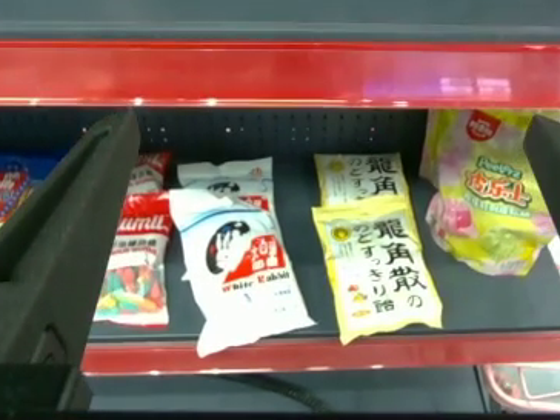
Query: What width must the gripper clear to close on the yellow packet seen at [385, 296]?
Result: 11.5 cm
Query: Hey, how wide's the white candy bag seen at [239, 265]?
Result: 11.4 cm
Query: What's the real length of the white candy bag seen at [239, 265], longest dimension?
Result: 17.6 cm
